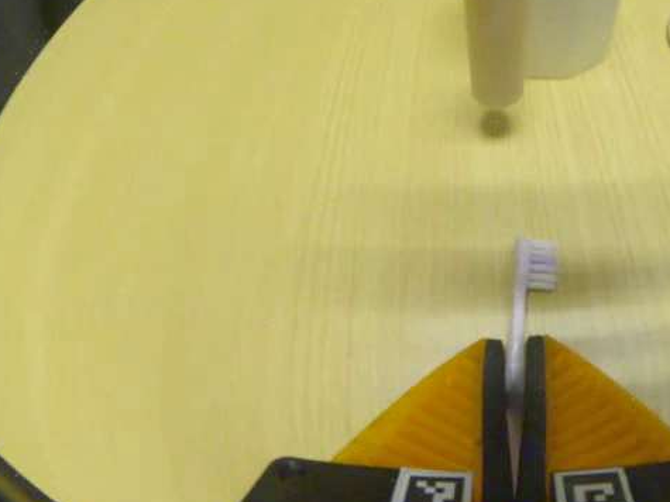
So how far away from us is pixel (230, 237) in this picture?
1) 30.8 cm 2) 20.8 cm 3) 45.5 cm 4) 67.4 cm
2)
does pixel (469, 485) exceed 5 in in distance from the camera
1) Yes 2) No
2)
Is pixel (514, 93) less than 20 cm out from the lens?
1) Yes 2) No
1)
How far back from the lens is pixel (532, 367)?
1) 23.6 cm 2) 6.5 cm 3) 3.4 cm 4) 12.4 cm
4)
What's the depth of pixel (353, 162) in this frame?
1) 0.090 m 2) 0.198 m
2)
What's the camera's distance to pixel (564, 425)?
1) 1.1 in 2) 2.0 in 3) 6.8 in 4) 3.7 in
4)
